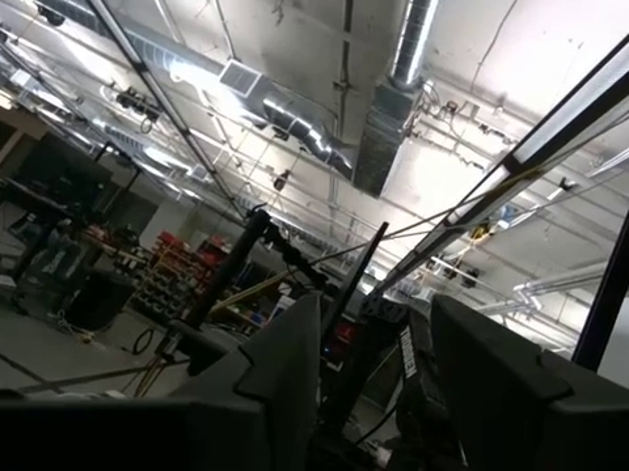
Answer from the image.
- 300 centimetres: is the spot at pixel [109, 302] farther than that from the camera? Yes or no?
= yes
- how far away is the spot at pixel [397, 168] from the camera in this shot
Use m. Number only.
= 3.859
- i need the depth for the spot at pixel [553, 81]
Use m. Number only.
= 2.359
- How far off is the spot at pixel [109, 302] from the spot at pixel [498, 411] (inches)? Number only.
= 167.3
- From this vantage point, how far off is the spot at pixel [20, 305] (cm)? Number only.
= 352.0
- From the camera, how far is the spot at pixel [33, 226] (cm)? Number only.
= 364.9
